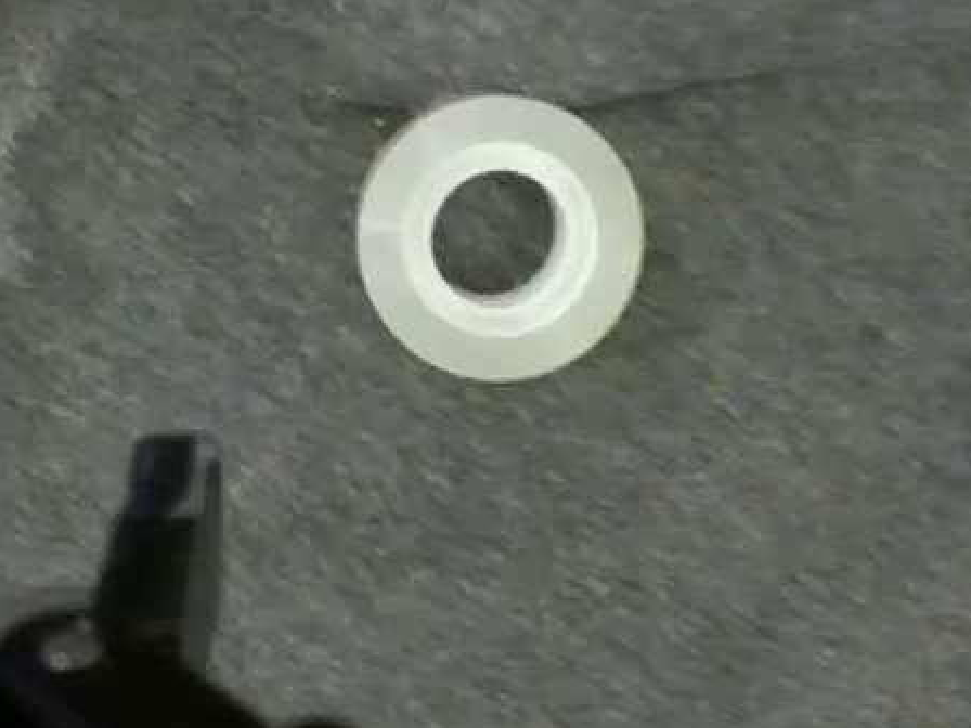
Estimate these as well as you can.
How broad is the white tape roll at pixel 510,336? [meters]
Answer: 0.056 meters
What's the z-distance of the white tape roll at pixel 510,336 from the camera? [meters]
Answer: 0.315 meters
